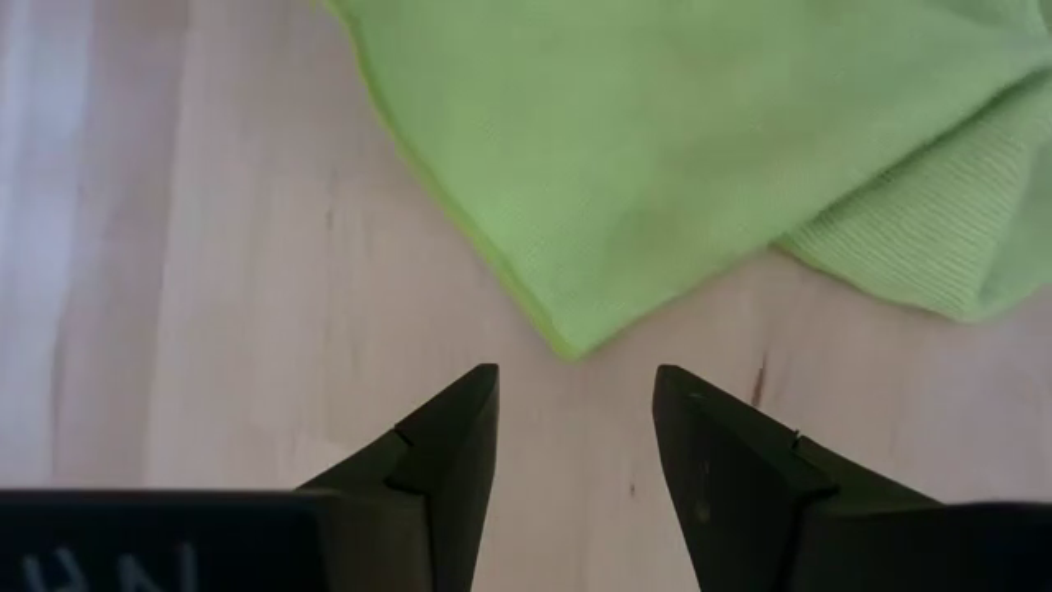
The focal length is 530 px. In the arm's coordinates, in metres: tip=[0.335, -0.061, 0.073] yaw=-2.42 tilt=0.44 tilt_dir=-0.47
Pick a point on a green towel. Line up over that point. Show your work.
Green towel: at (641, 137)
Going straight down, the gripper lands at: (599, 370)
Error right in the picture ≈ 0.016 m
Error up in the picture ≈ 0.080 m
Picture right, in the arm's axes = (cos(yaw), sin(yaw)) = (cos(-2.42), sin(-2.42)) = (-0.751, -0.661)
Picture up, in the arm's axes = (-sin(yaw), cos(yaw)) = (0.661, -0.751)
Move = error right × picture right + error up × picture up = 0.016 × (-0.751, -0.661) + 0.080 × (0.661, -0.751) = (0.041, -0.071) m
New position = tip + move = (0.335, -0.061) + (0.041, -0.071) = (0.376, -0.132) m
Length of the move = √(0.041² + (-0.071)²) = 0.082 m
Lined up before moving (within 0.02 m)? 0.082 ≥ 0.02, so no
